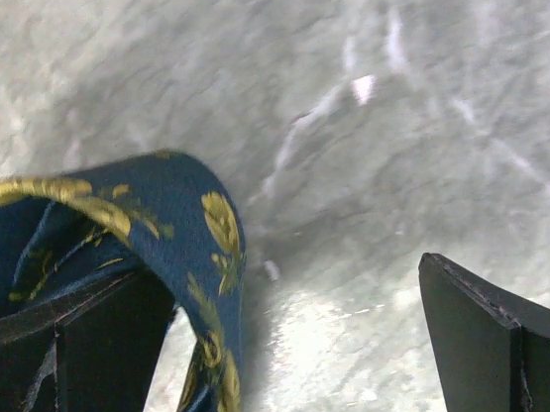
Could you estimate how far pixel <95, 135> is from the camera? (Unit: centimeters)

16.1 cm from the camera.

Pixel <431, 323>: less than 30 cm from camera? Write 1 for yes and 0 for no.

1

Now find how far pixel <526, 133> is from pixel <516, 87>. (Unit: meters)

Estimated: 0.016 m.

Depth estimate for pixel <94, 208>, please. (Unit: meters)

The camera is 0.106 m from pixel <94, 208>.

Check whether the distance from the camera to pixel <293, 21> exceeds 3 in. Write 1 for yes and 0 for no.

1

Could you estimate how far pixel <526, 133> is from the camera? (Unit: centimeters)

Around 14.4 cm.

